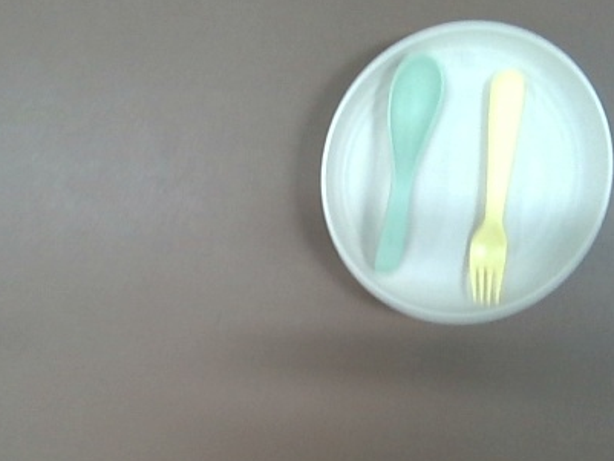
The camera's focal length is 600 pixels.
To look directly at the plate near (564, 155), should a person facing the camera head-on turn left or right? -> Left.
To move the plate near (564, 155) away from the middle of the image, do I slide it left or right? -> Right.
